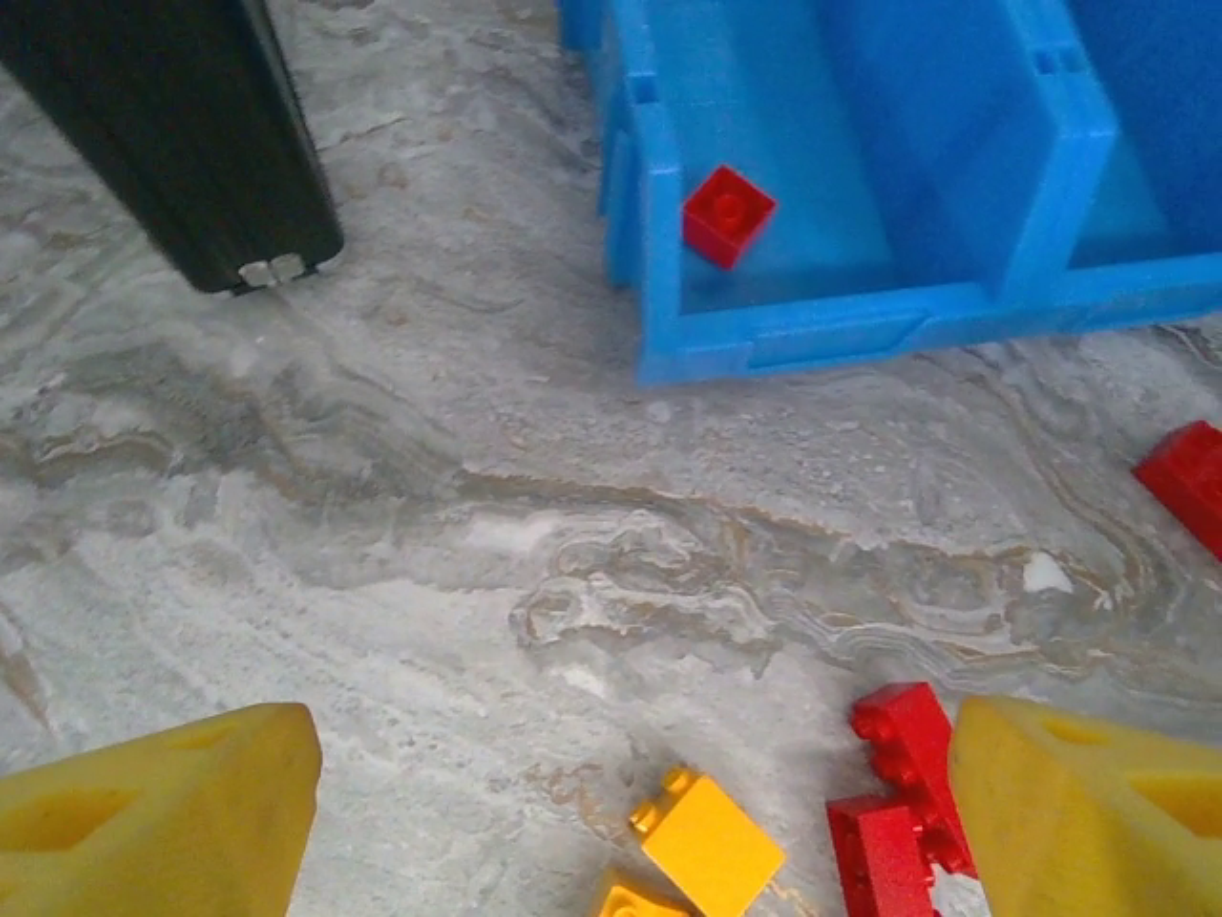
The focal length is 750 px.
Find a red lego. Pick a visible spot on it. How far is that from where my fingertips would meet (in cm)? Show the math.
Where the fingertips would meet: at (630, 741), depth ≈ 9.3 cm
Red lego: at (728, 213), depth ≈ 33.4 cm
Ahead = object depth - fingertip depth = 33.4 - 9.3 = 24.1 cm
Right of the fingertips ≈ 4.7 cm
Down from the fingertips ≈ -14.5 cm
Straight-line distance = sqrt(ahead^2 + right^2 + down^2) = sqrt(24.1^2 + 4.7^2 + (-14.5)^2) = 28.5 cm
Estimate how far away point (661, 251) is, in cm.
24.7
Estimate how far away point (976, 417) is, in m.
0.339
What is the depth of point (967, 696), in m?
0.300
